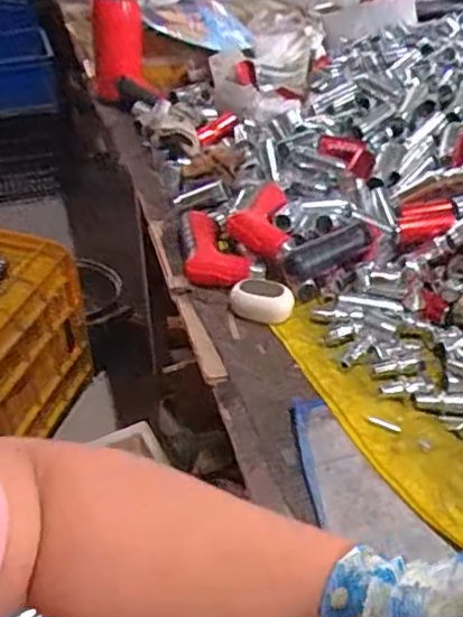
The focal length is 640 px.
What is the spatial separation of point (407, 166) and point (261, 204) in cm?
21.1

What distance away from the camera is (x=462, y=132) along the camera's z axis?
0.827m

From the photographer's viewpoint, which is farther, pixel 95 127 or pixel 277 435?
pixel 95 127

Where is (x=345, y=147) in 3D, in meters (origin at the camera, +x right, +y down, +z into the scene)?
(0.150, -0.206, 0.832)

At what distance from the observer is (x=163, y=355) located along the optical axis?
1291 millimetres

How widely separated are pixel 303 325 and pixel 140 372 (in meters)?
0.849

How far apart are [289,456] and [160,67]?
2.861 feet

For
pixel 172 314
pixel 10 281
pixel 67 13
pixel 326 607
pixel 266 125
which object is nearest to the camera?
pixel 326 607

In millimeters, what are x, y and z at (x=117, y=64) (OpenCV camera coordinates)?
(-195, -424, 1179)

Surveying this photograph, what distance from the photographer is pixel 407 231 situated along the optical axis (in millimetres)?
704

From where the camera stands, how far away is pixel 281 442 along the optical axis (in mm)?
524

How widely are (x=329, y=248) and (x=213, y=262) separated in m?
0.126

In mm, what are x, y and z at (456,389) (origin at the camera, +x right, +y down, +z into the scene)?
(204, 73, 558)

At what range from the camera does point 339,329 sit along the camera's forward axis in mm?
637

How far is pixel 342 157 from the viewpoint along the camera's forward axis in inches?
32.60

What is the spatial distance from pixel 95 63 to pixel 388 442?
100.5 centimetres

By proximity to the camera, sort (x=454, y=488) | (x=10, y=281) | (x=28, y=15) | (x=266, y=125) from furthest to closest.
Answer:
(x=28, y=15), (x=10, y=281), (x=266, y=125), (x=454, y=488)

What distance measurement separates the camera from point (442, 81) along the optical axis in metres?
0.897

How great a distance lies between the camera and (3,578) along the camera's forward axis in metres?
0.341

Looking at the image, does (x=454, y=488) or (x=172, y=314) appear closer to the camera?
(x=454, y=488)

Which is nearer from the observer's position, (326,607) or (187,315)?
(326,607)

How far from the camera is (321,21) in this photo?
45.98 inches

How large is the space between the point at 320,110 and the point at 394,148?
0.460ft
